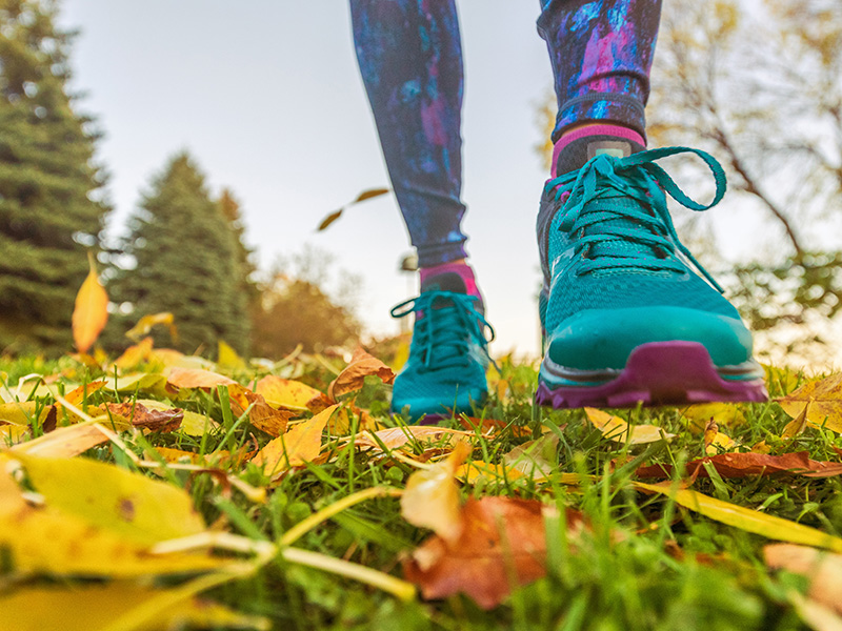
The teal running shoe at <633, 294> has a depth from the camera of 11.8 in.
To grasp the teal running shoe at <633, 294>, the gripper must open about 3.3 in.
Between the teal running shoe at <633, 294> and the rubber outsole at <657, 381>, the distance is 2.0 in.
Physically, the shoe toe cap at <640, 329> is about 3.7 in in length.
